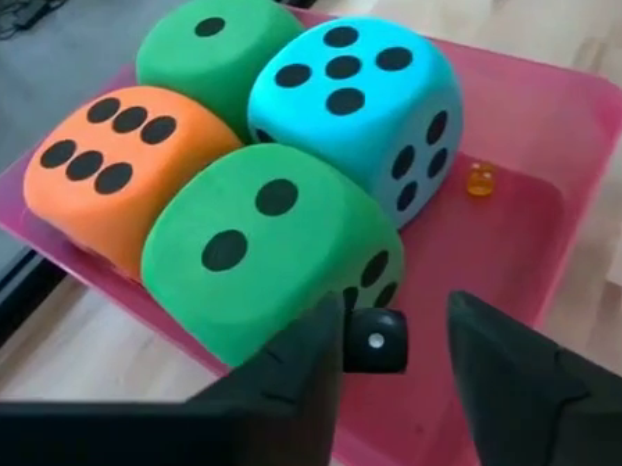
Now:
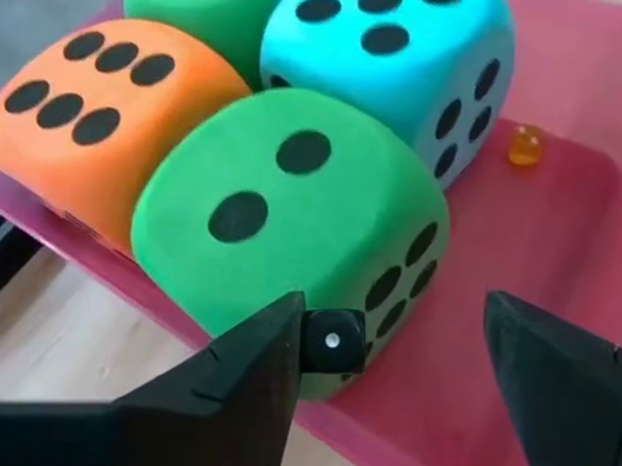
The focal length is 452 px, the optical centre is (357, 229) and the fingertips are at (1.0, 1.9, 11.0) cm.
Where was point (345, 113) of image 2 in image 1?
[310, 163]
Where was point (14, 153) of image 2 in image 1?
[48, 201]
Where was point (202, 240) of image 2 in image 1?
[195, 270]
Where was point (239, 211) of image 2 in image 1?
[225, 246]
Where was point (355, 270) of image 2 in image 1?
[315, 291]
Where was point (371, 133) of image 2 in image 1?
[330, 180]
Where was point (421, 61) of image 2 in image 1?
[374, 118]
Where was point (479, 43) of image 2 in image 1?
[424, 101]
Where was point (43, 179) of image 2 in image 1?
[72, 222]
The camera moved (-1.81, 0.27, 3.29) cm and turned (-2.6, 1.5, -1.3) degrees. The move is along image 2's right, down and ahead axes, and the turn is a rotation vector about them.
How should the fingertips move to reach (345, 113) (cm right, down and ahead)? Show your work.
Same point in image 1: (310, 163)
Lens distortion: small
Without the rotation = (310, 163) rotated by (2.6, -1.5, 1.3) degrees = (299, 140)
Parallax in x = 299 − 345 = -46 px
Pixels from centre = 299 − 357 = -58 px
Depth = (focal length × move right − pixels from centre × move ahead) ÷ parallax = (452 × (-1.81) − (-58) × 3.29) ÷ (-46) = (-818.12 − (-190.82)) ÷ (-46) = -627.3 ÷ (-46) = 13.6 cm
Right of the camera = (x − centre x) × depth ÷ focal length = (345 − 357) × 13.6 ÷ 452 = -0.4 cm
Down from the camera = (y − centre y) × depth ÷ focal length = (113 − 229) × 13.6 ÷ 452 = -3.5 cm
Offset = (right, down, depth) − fingertips = (-0.4, -3.5, 13.6) − (1.0, 1.9, 11.0) = (-1.4, -5.4, 2.6) cm
Between the fingers? no
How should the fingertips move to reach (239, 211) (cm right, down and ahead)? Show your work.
Same point in image 1: (225, 246)
Lens distortion: small
Without the rotation = (225, 246) rotated by (2.6, -1.5, 1.3) degrees = (212, 222)
Parallax in x = 212 − 239 = -27 px
Pixels from centre = 212 − 357 = -145 px
Depth = (focal length × move right − pixels from centre × move ahead) ÷ parallax = (452 × (-1.81) − (-145) × 3.29) ÷ (-27) = (-818.12 − (-477.05)) ÷ (-27) = -341.07 ÷ (-27) = 12.6 cm
Right of the camera = (x − centre x) × depth ÷ focal length = (239 − 357) × 12.6 ÷ 452 = -3.3 cm
Down from the camera = (y − centre y) × depth ÷ focal length = (211 − 229) × 12.6 ÷ 452 = -0.5 cm
Offset = (right, down, depth) − fingertips = (-3.3, -0.5, 12.6) − (1.0, 1.9, 11.0) = (-4.3, -2.4, 1.6) cm
Between the fingers? no
